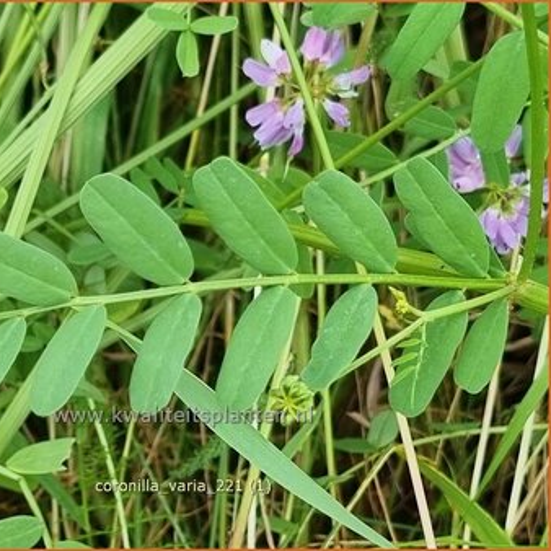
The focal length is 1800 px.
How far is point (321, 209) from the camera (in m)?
0.24
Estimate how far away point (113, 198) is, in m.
0.24
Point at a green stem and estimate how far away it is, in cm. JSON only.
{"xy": [535, 141], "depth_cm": 24.2}
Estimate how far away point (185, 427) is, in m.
0.32
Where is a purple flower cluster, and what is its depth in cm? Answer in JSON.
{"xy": [320, 83], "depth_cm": 29.7}
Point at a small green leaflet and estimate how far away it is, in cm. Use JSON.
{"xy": [8, 264], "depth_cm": 24.1}
